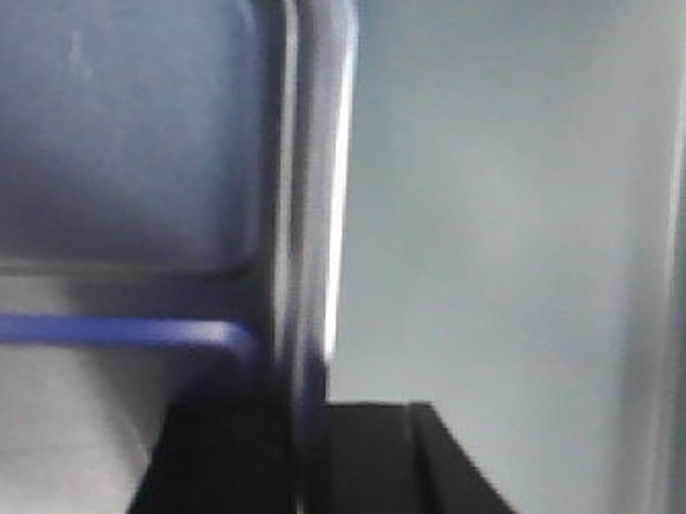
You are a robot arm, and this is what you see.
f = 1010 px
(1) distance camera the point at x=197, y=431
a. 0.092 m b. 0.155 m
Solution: a. 0.092 m
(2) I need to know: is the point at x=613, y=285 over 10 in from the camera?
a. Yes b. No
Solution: b. No
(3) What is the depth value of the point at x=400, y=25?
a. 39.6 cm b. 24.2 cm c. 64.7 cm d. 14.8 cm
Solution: d. 14.8 cm
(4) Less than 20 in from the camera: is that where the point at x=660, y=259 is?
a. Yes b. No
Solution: a. Yes
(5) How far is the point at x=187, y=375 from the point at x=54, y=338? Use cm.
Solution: 1.6 cm
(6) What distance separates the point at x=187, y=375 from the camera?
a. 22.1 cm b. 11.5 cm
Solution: b. 11.5 cm
